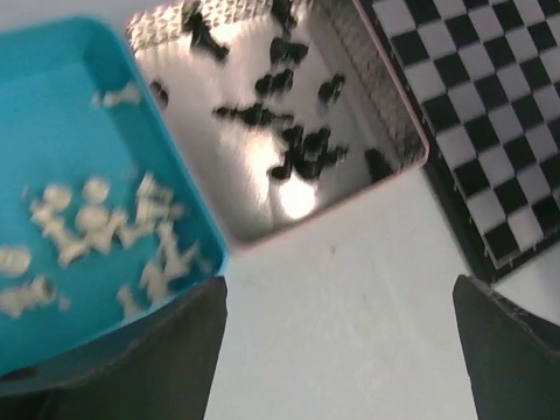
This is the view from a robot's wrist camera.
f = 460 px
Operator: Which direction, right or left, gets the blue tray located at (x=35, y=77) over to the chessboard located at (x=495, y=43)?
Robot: right
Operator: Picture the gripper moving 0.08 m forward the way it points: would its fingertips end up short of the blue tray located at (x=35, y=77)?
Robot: yep
